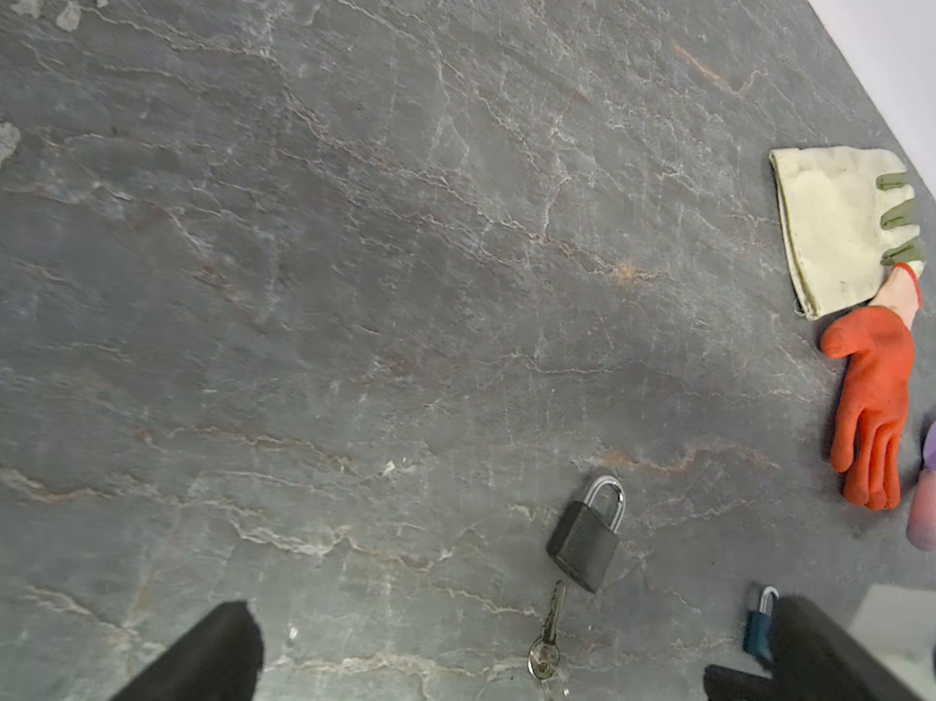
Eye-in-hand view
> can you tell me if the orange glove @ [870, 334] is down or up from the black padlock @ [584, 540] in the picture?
up
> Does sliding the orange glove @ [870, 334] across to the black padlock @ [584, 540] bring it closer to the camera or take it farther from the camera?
closer
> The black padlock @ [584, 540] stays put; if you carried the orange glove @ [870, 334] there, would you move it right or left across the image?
left
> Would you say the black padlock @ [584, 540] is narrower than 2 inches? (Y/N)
Y
